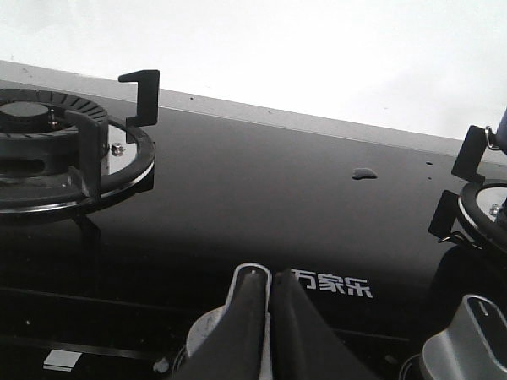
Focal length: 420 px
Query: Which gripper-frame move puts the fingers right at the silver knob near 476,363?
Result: Right: 7.6 cm, down: 4.3 cm, forward: 2.3 cm.
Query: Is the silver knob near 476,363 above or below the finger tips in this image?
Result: Below.
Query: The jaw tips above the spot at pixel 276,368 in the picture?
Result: Yes.
